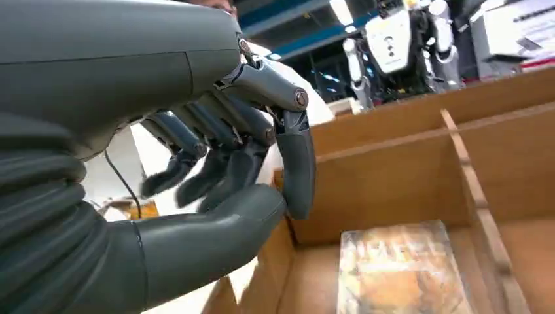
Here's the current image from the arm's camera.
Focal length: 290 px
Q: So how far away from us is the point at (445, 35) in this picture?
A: about 144.8 cm
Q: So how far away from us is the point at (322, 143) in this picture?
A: about 18.7 cm
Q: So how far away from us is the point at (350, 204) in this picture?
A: about 15.7 cm
